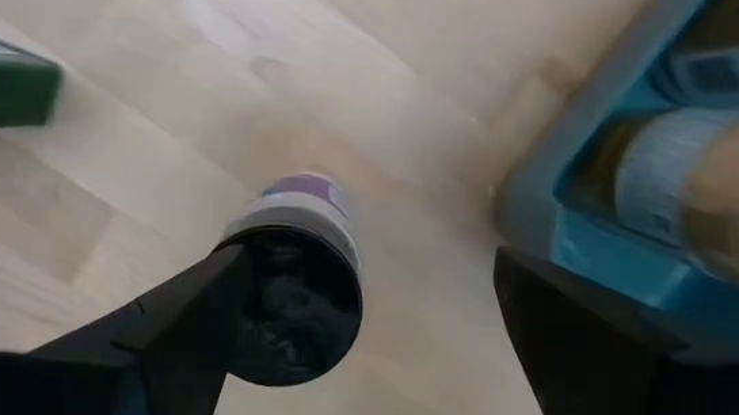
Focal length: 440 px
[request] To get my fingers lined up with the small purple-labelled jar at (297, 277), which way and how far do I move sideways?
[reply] Left by 0.7 in
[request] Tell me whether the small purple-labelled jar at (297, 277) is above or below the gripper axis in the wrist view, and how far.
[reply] Down by 0.2 in
